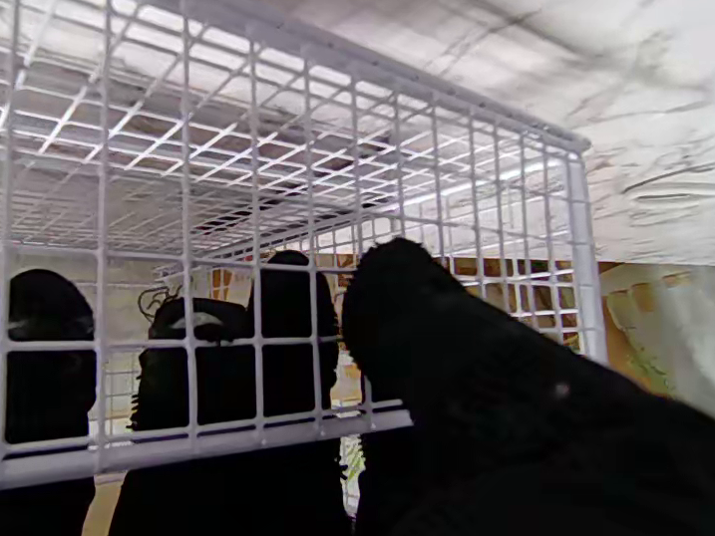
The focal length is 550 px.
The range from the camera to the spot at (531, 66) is 0.193 meters.
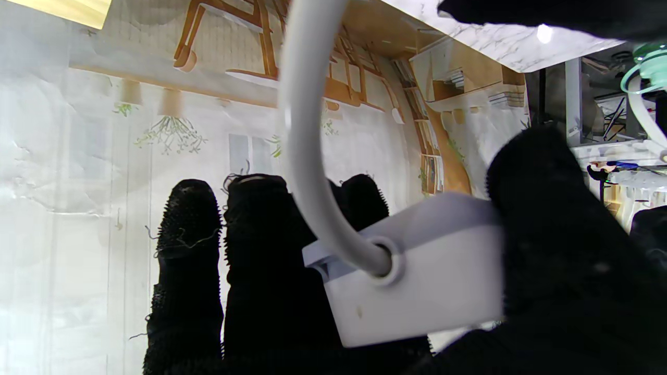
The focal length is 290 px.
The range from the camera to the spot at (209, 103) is 0.513 meters.
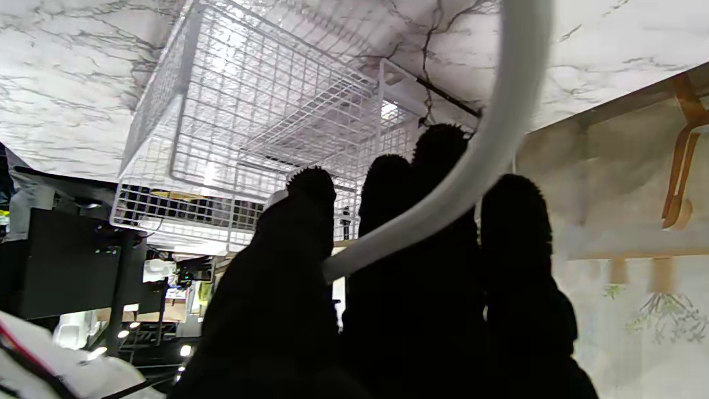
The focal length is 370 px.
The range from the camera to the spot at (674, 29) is 0.289 meters.
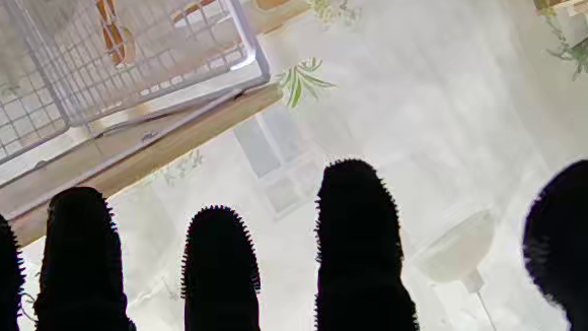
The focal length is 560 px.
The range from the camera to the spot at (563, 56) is 0.927 meters.
